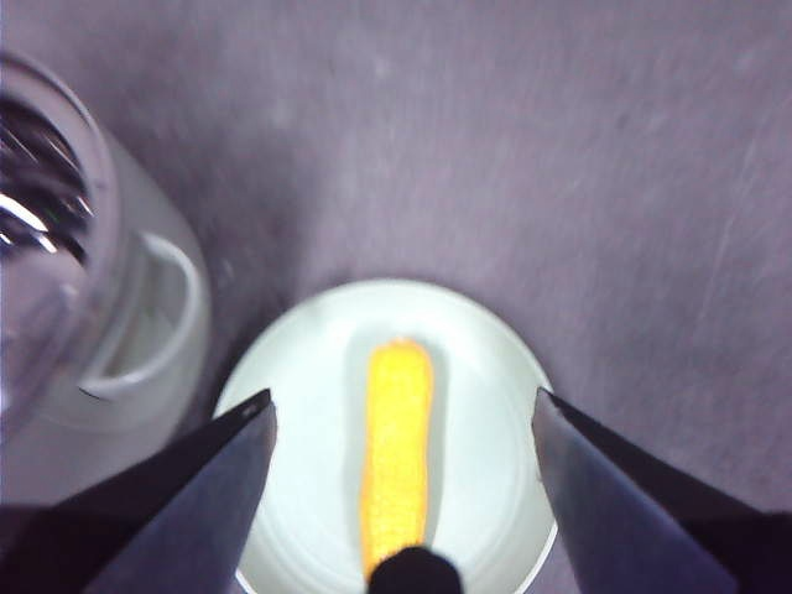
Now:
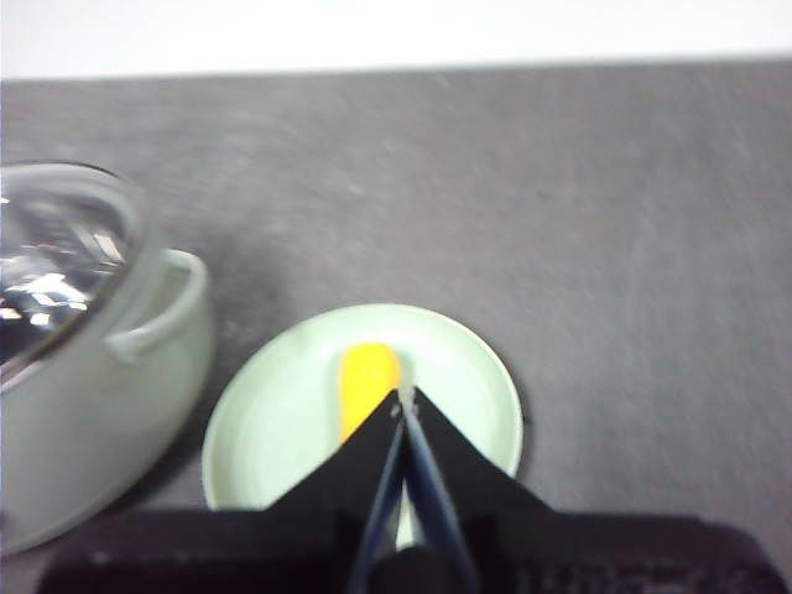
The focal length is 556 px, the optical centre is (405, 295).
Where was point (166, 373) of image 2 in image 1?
[158, 394]
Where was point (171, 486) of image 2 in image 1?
hidden
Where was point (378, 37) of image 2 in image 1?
out of view
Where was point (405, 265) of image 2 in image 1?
[442, 206]
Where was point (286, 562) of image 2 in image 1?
on the gripper
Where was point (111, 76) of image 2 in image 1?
out of view
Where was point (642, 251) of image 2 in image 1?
[734, 229]
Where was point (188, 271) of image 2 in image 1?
[180, 277]
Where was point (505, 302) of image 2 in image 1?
[560, 280]
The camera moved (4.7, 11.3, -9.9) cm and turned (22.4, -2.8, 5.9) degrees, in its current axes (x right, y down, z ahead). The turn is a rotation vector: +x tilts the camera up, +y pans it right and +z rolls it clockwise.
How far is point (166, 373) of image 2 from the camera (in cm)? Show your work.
Match in image 1: (158, 394)
Lens distortion: small
Corrected for the turn = (158, 394) rotated by (-22.4, 2.8, -5.9) degrees = (176, 673)
Disparity in y = 673 - 373 = 300 px
Pixels from centre = 673 - 295 = 378 px
Depth = (focal length * move down - pixels from centre * move ahead) / disparity = (556 * 11.3 - 378 * (-9.9)) / 300 = (6282.8 - (-3742.2)) / 300 = 10025 / 300 = 33.4 cm
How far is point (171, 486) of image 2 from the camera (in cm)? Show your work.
Match in image 1: hidden, so can't triangulate
Depth: about 36.7 cm
